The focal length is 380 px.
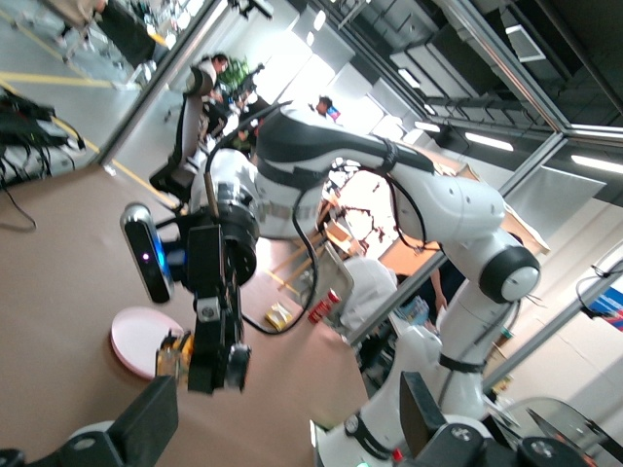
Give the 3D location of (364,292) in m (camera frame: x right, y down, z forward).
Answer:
(0.267, 0.291, 2.016)

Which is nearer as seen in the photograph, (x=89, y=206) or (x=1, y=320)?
(x=1, y=320)

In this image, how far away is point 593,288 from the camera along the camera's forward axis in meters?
1.632

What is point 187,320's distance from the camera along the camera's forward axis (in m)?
0.994

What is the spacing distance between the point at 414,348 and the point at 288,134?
2.048 ft

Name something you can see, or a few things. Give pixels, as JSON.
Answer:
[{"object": "held switch", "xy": [174, 356]}]

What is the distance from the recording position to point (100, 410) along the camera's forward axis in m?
0.639

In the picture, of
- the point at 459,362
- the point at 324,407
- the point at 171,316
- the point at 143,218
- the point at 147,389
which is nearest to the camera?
the point at 147,389

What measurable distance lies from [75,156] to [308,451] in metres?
1.153

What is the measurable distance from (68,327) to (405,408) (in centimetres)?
78.0

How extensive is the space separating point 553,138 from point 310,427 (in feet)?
4.351

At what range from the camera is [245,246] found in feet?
1.574

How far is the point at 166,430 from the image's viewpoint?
0.141 m

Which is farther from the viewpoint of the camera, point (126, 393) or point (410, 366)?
point (410, 366)

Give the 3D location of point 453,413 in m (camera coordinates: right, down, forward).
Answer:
(0.278, 0.352, 0.752)

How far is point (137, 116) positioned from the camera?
4.227 ft

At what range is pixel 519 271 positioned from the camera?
609mm

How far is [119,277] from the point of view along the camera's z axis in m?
0.937
